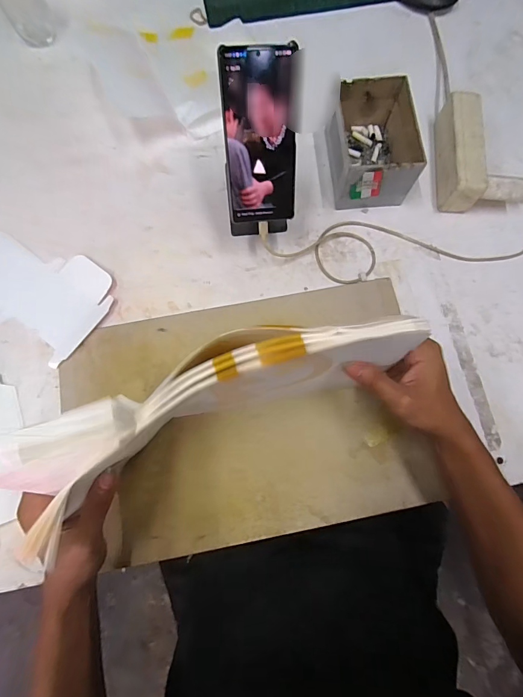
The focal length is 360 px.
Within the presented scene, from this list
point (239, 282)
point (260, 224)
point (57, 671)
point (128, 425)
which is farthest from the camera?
point (239, 282)

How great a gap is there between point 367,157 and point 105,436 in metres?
0.527

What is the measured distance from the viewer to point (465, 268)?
0.505m

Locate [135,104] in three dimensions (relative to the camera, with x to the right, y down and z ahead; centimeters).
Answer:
(-19.3, -37.5, 55.4)

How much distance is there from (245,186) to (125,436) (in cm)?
30.6

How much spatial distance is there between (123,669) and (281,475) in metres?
1.040

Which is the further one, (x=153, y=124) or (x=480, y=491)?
(x=153, y=124)

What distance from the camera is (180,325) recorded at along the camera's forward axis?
483 millimetres

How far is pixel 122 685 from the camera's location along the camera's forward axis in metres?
1.003

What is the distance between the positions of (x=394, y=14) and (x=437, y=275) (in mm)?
485

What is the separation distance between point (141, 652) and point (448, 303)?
126.3 cm

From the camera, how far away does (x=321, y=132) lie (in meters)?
0.559

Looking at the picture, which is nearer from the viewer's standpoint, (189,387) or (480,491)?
(189,387)

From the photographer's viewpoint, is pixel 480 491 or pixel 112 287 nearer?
pixel 480 491

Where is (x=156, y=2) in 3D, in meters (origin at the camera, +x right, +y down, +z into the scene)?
(-0.177, -0.587, 0.612)

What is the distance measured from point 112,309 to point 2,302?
0.497 feet

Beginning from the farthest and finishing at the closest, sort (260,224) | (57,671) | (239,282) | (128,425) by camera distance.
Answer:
(239,282), (260,224), (57,671), (128,425)

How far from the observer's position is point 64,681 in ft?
1.048

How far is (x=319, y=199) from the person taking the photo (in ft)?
1.746

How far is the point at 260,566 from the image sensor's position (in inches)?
19.75

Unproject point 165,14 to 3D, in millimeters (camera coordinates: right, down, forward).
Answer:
(-159, -556, 601)

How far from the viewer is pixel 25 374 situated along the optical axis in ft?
1.537

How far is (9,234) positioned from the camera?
0.509 m
